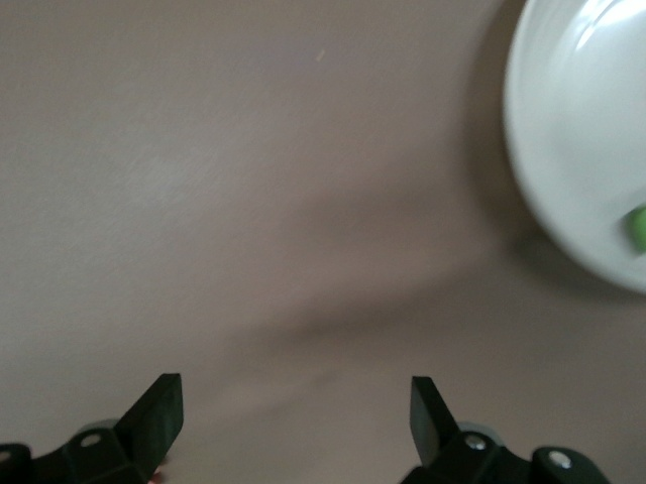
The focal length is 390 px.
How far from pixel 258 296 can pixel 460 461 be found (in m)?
0.14

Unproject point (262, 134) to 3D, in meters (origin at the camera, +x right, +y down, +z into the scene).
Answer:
(-0.033, -0.058, 0.207)

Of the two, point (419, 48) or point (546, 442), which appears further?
point (546, 442)

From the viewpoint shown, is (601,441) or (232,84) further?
(601,441)

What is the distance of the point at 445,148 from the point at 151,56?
16.1cm

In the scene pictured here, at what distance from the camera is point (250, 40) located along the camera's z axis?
0.654 ft

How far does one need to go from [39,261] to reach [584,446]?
335 mm

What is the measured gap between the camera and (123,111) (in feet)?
0.68

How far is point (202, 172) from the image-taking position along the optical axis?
0.690 ft

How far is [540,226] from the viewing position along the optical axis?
0.21 m

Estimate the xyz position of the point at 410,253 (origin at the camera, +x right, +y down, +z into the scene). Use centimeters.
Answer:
(4.7, 0.6, 21.5)

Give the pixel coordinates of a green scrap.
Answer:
(636, 228)

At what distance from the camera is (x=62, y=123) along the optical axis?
208 millimetres

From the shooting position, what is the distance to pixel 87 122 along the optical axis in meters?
0.21

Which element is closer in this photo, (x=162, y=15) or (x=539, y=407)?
(x=162, y=15)

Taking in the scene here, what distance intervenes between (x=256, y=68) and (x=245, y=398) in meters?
0.19

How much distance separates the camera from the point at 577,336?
21.9cm

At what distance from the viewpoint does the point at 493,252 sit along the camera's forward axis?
21.3 cm

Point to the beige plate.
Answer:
(564, 152)
